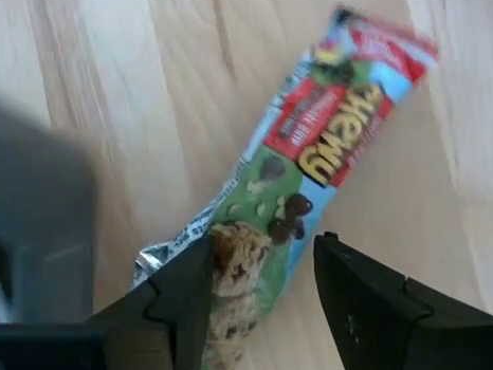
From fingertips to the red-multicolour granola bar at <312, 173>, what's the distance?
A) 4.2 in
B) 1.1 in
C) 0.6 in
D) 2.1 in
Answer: B)
